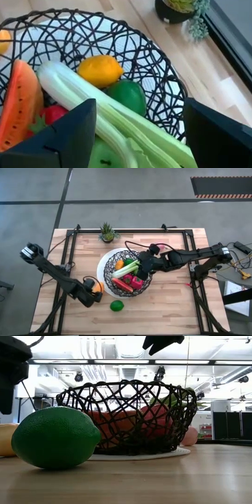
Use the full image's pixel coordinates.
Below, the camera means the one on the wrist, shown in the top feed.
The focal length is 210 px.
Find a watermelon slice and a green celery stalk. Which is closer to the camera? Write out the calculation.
Watermelon slice: pixel (17, 111), depth: about 27.4 cm
Green celery stalk: pixel (132, 130), depth: about 24.7 cm
Depths: 24.7 < 27.4
Answer: green celery stalk
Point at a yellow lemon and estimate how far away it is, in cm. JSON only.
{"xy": [100, 70], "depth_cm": 33.6}
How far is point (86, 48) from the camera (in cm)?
40.7
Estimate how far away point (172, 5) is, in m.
0.44
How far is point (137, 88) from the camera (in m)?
0.34
